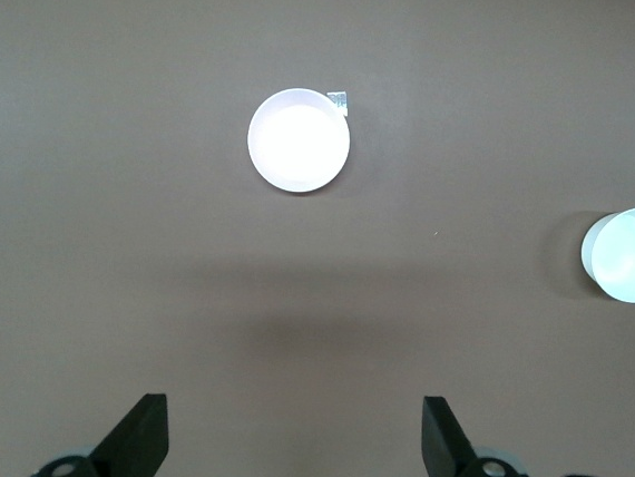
Operator: Estimate the camera's range to pixel [534, 274]. Use inches.
Robot: 22.2in
Operator: What's the range from the camera to pixel [235, 172]? Use inches.
Robot: 21.7in
Operator: Work out how far pixel [233, 269] is from the camera's viewpoint. Use inches.
Robot: 22.5in
Operator: depth of pixel [298, 258]
Use inches.
Robot: 22.3in
Operator: How far is pixel [377, 188] from where the picture was taken? Use inches.
Robot: 21.7in
Operator: Estimate the distance between the camera and pixel [255, 193]. Use inches.
Robot: 21.8in
